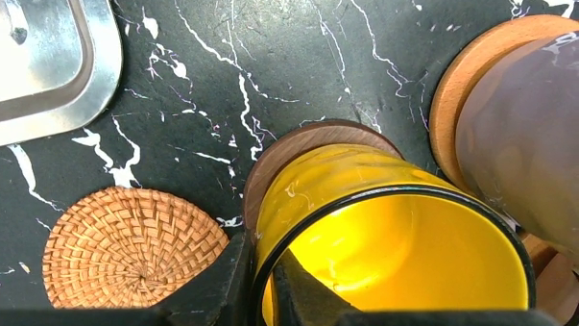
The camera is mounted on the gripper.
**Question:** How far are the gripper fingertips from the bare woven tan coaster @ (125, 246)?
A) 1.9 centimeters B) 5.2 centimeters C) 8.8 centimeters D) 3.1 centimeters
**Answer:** C)

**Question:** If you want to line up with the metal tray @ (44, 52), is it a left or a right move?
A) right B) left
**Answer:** B)

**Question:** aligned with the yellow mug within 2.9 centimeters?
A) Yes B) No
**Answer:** B)

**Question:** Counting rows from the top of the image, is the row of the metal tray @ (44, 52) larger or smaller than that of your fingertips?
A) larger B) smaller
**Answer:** B)

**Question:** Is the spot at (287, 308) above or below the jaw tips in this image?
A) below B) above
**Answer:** A)

